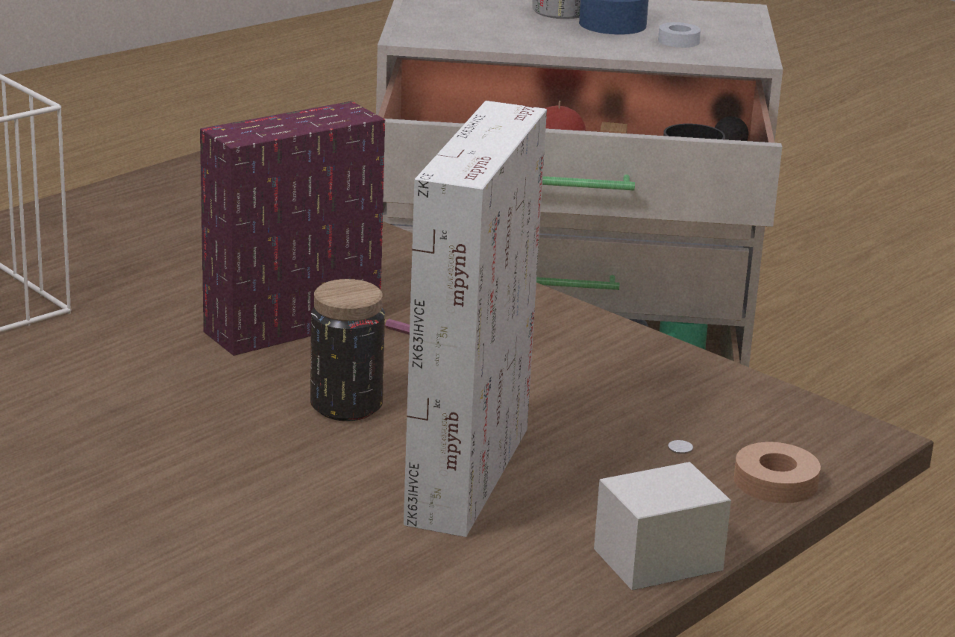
- foreground pick, the point at (528,547) vs the point at (209,251): The point at (528,547)
- lens-to-box at (662,525) distance: 1.5 m
- the coin at (680,447) distance to camera: 1.7 m
- camera range to the point at (501,374): 1.6 m
- the point at (603,7) depth from viewpoint: 2.8 m
- the point at (204,319) depth: 1.9 m
- deeper of the point at (920,599) and the point at (318,222): The point at (920,599)
- point-to-point distance the point at (209,251)–the box at (662,525): 0.6 m
